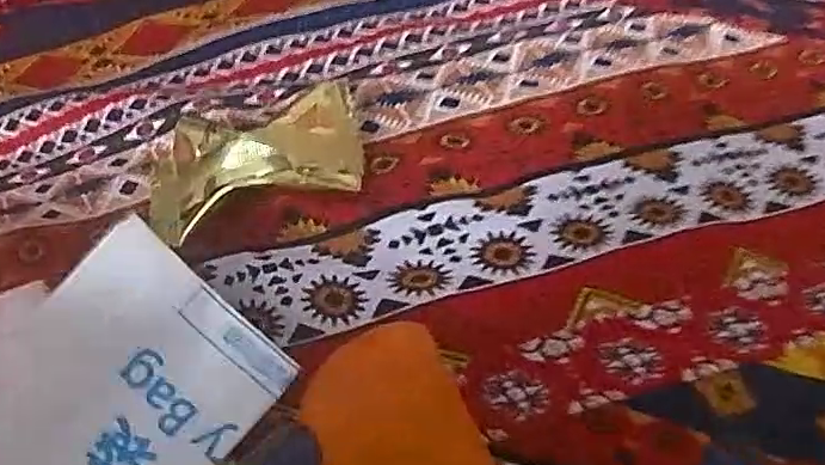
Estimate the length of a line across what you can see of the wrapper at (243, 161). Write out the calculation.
True size ≈ 6.6 cm
Opposite edges: (151, 191), (359, 125)
Size in pixels = √((359 − 151)² + (191 − 125)²) = 218 px
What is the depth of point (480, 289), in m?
0.23
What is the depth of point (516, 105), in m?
0.28
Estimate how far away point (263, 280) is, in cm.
23.4
